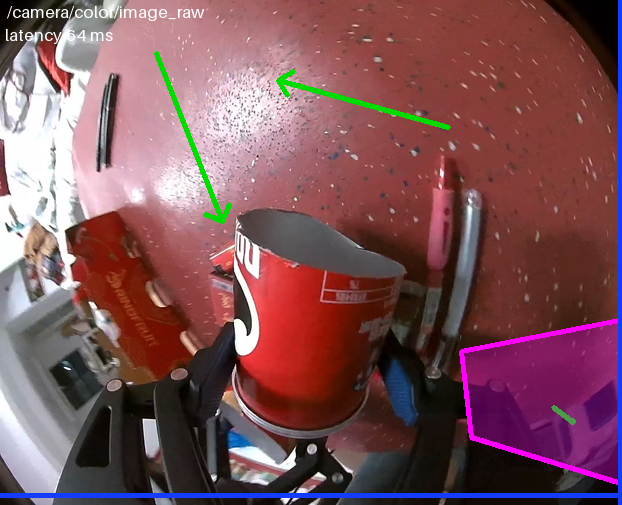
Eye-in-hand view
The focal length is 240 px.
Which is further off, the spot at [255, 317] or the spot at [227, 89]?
spot at [227, 89]

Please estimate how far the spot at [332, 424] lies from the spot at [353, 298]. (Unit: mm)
63

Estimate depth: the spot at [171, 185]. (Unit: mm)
178

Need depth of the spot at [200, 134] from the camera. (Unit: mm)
155

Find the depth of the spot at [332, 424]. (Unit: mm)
86

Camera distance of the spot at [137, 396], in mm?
61

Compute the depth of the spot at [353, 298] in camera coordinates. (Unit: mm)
67

